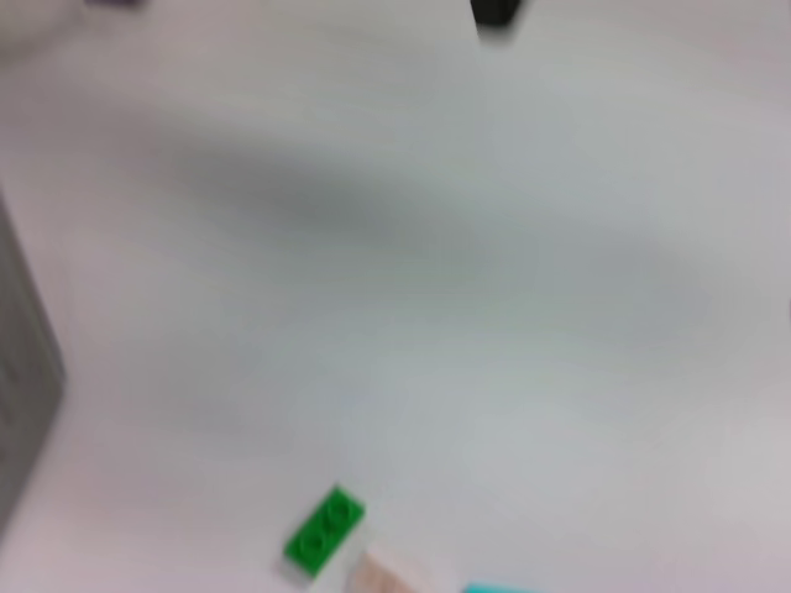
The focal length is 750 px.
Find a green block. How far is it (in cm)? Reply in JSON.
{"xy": [334, 519], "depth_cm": 27.6}
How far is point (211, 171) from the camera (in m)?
0.37
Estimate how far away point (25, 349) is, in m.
0.26
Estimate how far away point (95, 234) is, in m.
0.35
